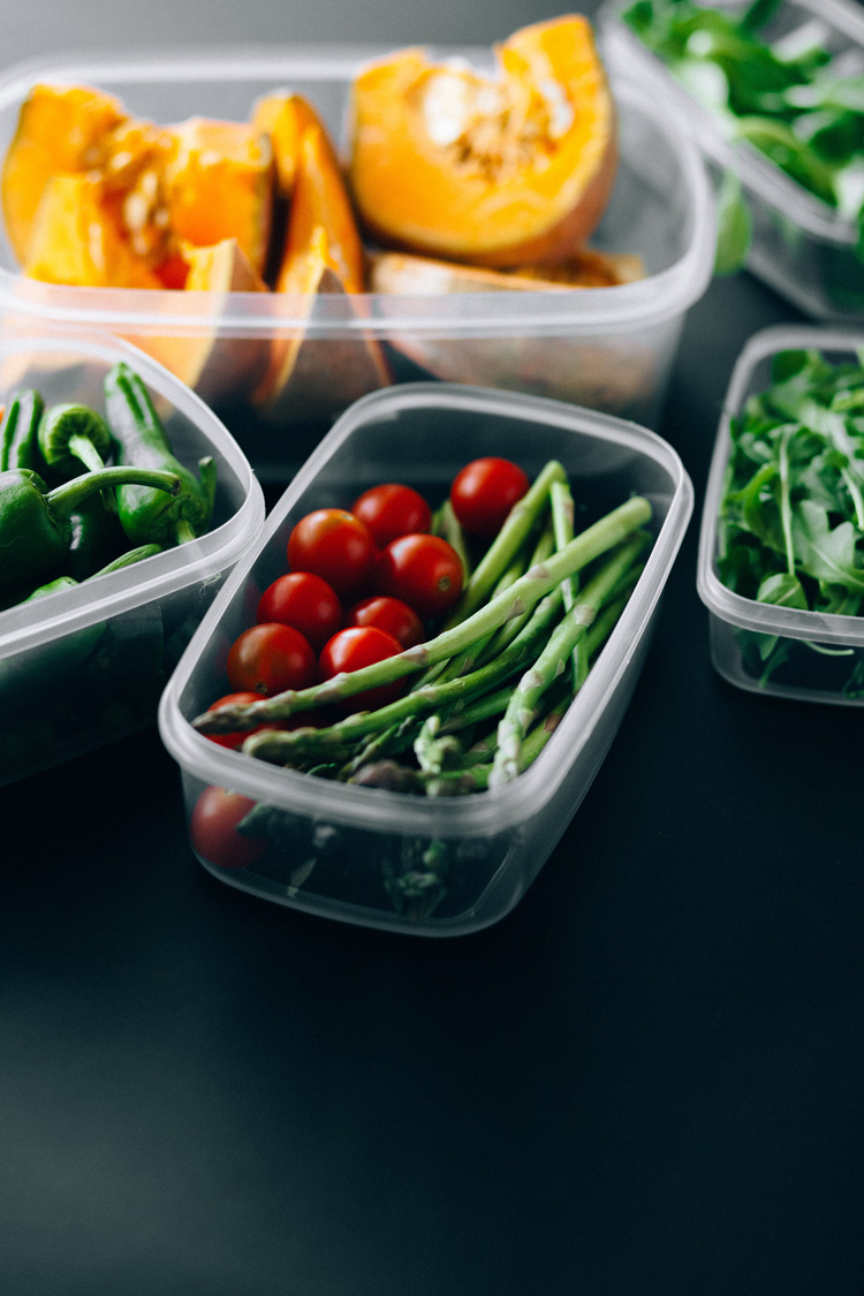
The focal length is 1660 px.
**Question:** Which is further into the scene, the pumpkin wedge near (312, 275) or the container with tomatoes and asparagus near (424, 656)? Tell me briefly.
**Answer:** The more distant is the pumpkin wedge.

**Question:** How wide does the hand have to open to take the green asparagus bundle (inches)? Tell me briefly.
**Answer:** 2.9 inches

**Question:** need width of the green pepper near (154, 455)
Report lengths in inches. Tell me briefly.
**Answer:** I'd estimate 1.2 inches.

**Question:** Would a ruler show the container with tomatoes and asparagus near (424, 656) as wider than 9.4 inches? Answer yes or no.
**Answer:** No.

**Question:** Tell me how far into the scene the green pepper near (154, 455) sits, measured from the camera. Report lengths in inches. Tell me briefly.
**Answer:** That's 19.5 inches.

